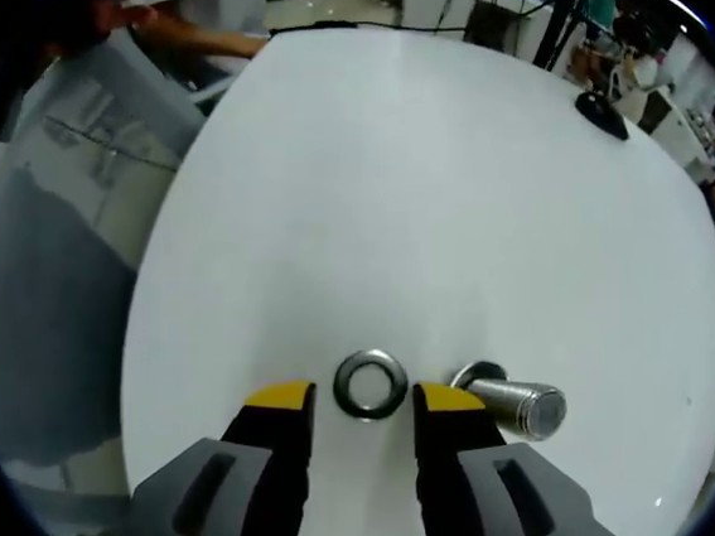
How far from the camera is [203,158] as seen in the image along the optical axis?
0.555 ft

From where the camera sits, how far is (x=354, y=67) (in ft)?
0.668

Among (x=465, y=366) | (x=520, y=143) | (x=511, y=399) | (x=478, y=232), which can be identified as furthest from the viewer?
(x=520, y=143)

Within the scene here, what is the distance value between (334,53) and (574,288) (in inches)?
11.97

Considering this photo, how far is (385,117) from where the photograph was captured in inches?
6.93

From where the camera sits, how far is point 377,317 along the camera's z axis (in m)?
0.130

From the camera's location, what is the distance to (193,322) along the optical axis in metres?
0.129

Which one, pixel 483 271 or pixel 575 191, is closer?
pixel 483 271

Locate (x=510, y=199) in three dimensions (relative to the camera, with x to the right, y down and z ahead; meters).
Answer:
(0.101, -0.045, 0.152)

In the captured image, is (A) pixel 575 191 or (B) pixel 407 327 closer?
(B) pixel 407 327

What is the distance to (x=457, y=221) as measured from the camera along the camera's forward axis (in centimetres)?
14.7

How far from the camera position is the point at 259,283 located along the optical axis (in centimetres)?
13.6

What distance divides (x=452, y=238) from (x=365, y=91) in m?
0.146

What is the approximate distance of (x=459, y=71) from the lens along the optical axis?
0.205m

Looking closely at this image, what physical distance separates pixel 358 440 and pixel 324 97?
0.780ft

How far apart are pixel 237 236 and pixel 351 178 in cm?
7.7

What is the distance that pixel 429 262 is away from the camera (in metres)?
0.139

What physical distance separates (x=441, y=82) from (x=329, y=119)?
118 mm

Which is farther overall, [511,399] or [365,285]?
[365,285]

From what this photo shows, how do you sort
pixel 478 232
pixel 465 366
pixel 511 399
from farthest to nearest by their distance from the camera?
pixel 478 232 > pixel 465 366 > pixel 511 399

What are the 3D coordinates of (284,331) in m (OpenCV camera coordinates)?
(-0.037, 0.032, 0.128)

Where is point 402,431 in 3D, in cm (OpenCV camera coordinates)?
(2.2, 7.9, 11.1)

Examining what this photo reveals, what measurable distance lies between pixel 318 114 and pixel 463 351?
18.9 centimetres
